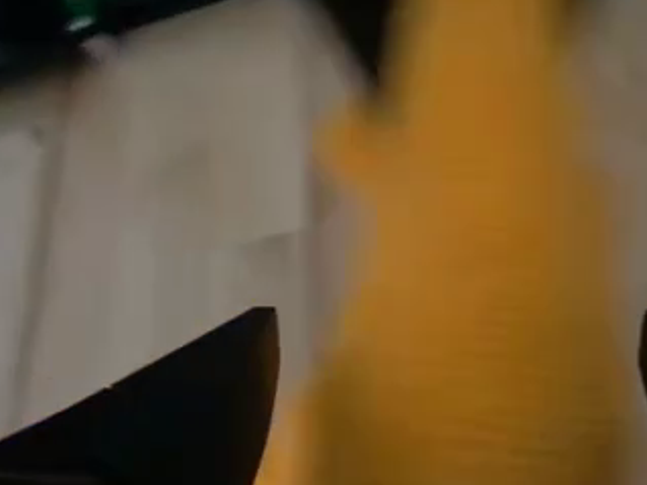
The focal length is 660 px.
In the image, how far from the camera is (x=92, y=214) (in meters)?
0.339

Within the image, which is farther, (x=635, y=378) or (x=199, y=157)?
(x=199, y=157)

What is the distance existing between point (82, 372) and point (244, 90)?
15.4 centimetres

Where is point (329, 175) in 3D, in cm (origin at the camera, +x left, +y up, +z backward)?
(-0.4, 3.0, -29.9)

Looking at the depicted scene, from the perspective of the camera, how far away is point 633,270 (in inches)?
8.96

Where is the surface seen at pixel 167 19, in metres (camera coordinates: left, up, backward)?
(0.089, 0.129, -0.392)

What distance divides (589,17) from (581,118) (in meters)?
0.059

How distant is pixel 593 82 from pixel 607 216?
6.8cm

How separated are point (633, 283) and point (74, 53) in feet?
1.097

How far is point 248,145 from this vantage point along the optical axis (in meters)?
0.325

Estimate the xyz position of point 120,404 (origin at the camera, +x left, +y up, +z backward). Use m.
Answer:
(0.021, -0.017, -0.073)

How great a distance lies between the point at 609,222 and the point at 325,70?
0.162 meters

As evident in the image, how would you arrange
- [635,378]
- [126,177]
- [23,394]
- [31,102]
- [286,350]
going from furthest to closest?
[31,102]
[126,177]
[23,394]
[286,350]
[635,378]

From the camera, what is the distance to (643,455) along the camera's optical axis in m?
0.199

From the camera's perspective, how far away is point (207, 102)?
0.348 m

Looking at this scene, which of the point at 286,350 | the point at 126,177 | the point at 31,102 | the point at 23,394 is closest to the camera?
the point at 286,350

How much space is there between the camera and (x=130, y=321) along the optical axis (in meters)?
0.299

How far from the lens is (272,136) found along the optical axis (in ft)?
1.055

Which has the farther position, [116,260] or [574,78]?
[116,260]

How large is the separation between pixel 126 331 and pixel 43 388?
41mm

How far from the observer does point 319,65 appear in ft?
1.095

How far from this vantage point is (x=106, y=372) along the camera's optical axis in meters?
0.290
